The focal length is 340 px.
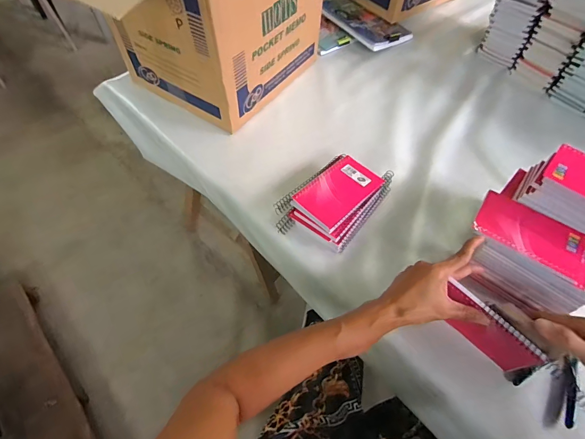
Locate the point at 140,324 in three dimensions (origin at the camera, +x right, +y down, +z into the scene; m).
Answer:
(-0.582, 0.401, 1.284)

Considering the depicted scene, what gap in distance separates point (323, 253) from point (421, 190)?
221 millimetres

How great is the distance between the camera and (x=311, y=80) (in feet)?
2.469

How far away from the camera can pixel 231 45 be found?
517mm

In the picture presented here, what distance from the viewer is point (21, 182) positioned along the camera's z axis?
5.712 ft

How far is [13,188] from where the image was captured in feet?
5.622

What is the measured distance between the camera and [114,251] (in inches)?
55.55

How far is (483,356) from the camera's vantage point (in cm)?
44.5

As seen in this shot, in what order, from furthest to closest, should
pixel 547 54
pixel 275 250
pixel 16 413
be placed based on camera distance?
1. pixel 16 413
2. pixel 547 54
3. pixel 275 250

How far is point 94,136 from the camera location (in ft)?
6.245

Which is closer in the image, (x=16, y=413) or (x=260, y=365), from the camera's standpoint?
(x=260, y=365)

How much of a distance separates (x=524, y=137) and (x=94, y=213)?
1.525 meters

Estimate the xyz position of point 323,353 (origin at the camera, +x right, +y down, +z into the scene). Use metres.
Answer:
(0.035, 0.152, 0.382)

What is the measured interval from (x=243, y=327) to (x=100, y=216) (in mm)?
777

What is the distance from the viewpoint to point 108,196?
150.8cm

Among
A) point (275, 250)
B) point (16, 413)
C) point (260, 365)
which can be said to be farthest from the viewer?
point (16, 413)

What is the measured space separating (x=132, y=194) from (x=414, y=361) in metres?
1.449

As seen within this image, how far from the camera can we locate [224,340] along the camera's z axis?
134.0cm

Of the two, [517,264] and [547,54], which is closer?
[517,264]

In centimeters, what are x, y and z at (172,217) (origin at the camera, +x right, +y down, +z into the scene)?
(-59.2, -1.2, 165.2)

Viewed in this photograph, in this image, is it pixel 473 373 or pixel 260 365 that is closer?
pixel 260 365

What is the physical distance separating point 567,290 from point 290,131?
1.691ft

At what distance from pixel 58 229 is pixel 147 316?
51.7 cm
